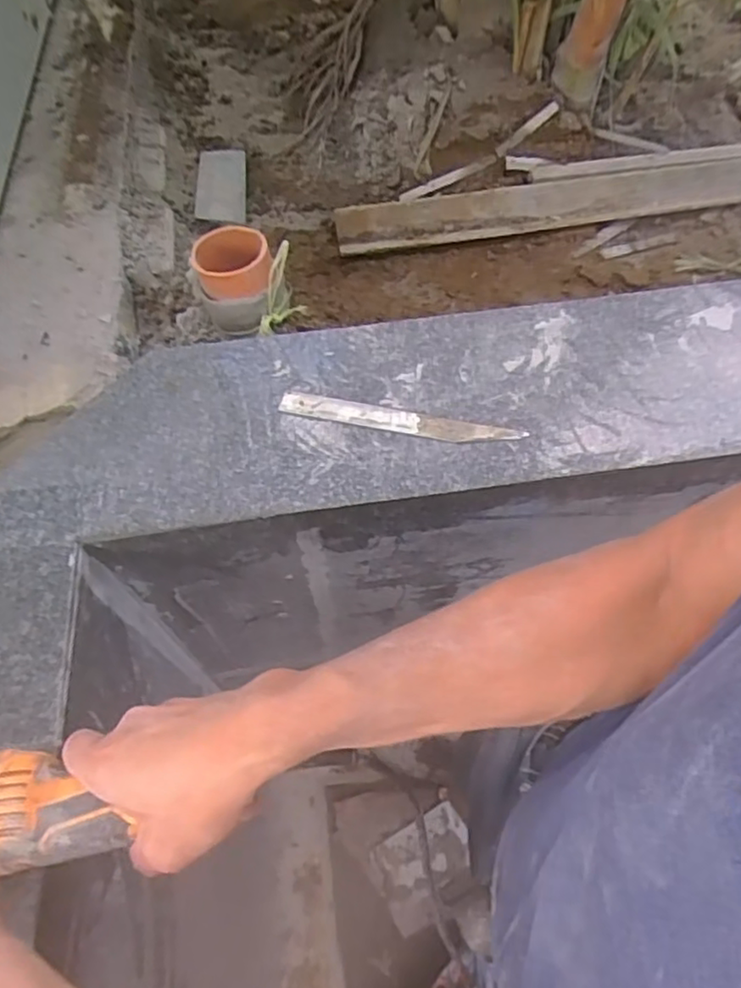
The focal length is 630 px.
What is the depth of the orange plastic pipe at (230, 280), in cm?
71.4
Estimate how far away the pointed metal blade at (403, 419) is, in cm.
58.4
